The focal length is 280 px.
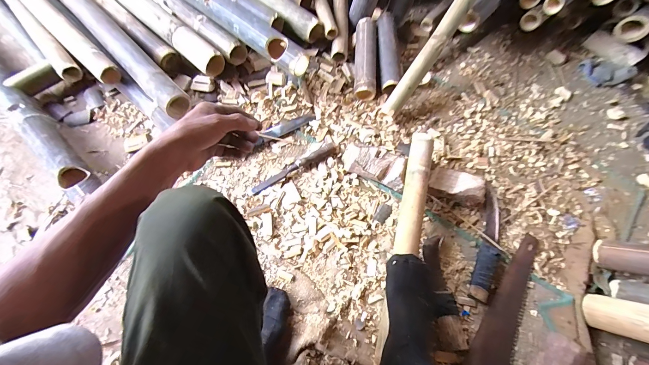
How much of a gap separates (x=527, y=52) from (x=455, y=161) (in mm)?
481

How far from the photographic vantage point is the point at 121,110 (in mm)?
742

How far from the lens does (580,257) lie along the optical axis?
25.28 inches

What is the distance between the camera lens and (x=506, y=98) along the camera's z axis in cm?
82.2

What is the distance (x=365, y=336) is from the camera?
1.911 feet

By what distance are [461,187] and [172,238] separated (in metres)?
0.610

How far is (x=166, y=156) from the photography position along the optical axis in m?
0.346

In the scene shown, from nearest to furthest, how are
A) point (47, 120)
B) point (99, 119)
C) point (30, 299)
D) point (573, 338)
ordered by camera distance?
1. point (30, 299)
2. point (573, 338)
3. point (47, 120)
4. point (99, 119)

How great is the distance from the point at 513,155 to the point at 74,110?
3.827 feet

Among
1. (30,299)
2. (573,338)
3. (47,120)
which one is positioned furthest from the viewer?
(47,120)

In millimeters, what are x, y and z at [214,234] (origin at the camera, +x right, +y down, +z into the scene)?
(-110, 52, 279)

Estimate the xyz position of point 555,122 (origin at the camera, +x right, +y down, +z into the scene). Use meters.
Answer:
(0.656, -0.171, 0.793)

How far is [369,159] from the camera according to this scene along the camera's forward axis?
0.661 meters

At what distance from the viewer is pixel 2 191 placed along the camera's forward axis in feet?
2.103

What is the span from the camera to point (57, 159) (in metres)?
0.588

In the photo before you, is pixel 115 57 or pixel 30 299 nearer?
pixel 30 299

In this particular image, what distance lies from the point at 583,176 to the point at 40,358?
3.440 ft

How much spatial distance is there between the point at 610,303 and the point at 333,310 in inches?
22.57

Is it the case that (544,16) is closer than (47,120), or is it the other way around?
(47,120)

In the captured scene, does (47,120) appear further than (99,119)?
No

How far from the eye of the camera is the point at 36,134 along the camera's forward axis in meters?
0.614

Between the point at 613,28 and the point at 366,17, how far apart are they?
0.731 metres

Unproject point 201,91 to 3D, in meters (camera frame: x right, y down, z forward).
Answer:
(-0.342, -0.252, 0.772)
